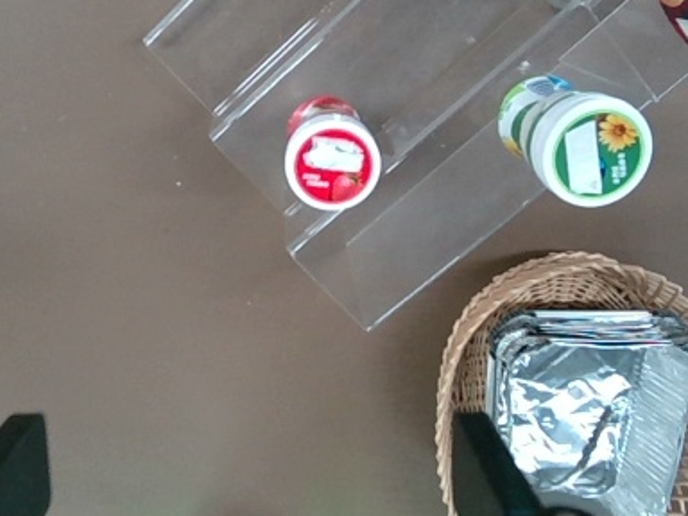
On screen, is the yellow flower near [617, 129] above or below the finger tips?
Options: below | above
above
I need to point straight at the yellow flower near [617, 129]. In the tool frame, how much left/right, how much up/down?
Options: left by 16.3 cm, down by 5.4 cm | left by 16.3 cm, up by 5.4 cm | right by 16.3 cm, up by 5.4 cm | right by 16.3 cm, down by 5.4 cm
right by 16.3 cm, up by 5.4 cm
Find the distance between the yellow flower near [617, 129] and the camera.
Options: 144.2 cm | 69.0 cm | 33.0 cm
33.0 cm
